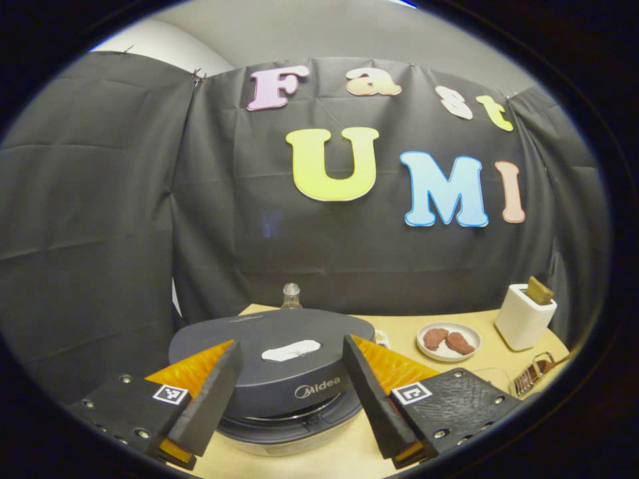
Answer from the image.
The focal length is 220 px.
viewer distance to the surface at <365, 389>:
0.085 m
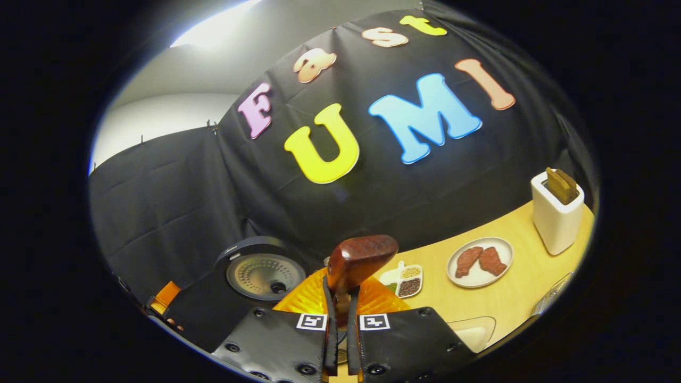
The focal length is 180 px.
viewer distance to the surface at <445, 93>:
0.455 m
